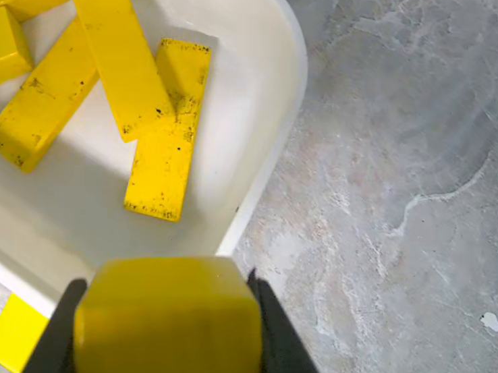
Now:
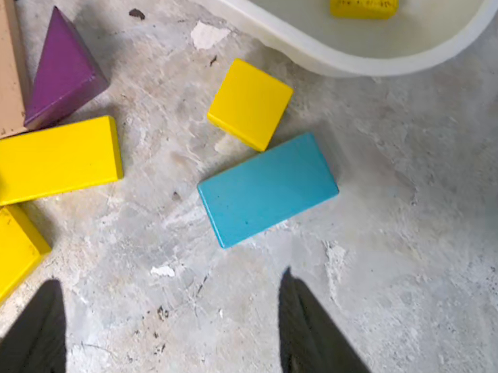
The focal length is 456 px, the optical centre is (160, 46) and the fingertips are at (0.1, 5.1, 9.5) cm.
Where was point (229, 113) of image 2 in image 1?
[2, 348]
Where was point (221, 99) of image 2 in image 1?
out of view
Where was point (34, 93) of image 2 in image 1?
out of view
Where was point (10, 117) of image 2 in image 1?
out of view
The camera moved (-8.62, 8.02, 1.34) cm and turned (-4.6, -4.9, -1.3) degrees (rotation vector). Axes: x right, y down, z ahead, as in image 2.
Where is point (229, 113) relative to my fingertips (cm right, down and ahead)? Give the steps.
Match in image 1: (2, 348)
Lens distortion: small
Corrected for the turn = (2, 348) rotated by (4.6, 4.9, 1.3) degrees = (45, 288)
Shift in x = 45 - 229 = -184 px
Pixels from centre = 45 - 160 = -115 px
Depth = (focal length * move right - pixels from centre * move ahead) / shift = (456 * (-8.62) - (-115) * 1.34) / (-184) = (-3930.72 - (-154.1)) / (-184) = -3776.62 / (-184) = 20.5 cm
Right of the camera ≈ 3.1 cm
Down from the camera ≈ 2.8 cm
Offset = (right, down, depth) - fingertips = (3.1, 2.8, 20.5) - (0.1, 5.1, 9.5) = (3.0, -2.3, 11.0) cm
Between the fingers? no
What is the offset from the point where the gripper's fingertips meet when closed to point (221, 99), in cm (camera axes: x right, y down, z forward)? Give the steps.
Match in image 1: out of view, so can't triangulate
Depth ≈ 20.9 cm
Right of the camera = (x - centre x) * depth / focal length = (221 - 160) * 20.9 / 456 = 2.8 cm
Down from the camera = (y - centre y) * depth / focal length = (99 - 46) * 20.9 / 456 = 2.4 cm
Offset = (right, down, depth) - fingertips = (2.8, 2.4, 20.9) - (0.1, 5.1, 9.5) = (2.7, -2.7, 11.4) cm
Between the fingers? no
